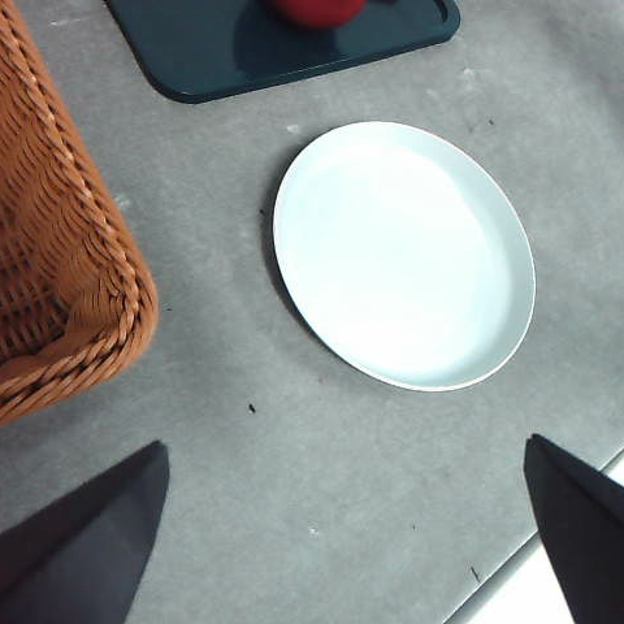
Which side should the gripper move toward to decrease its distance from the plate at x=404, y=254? right
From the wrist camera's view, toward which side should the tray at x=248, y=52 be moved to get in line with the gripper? right
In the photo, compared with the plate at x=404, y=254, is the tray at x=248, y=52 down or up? up
